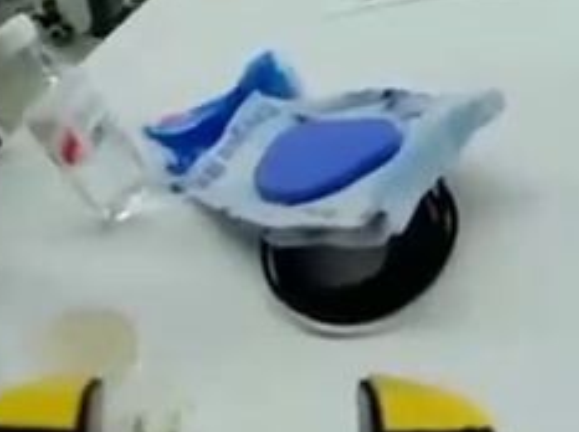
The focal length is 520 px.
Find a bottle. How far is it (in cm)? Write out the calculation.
Location: (70, 120)
Endpoints: (39, 140), (97, 94)
Apparent span = √((97 − 39)² + (140 − 94)²) = 74 px
True span ≈ 5.6 cm
Distance from the camera = focal length × true span ÷ apparent span = 520 × 5.6 ÷ 74 = 39.4 cm
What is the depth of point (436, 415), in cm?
8.7
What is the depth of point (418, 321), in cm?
22.8
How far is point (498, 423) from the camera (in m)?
0.169
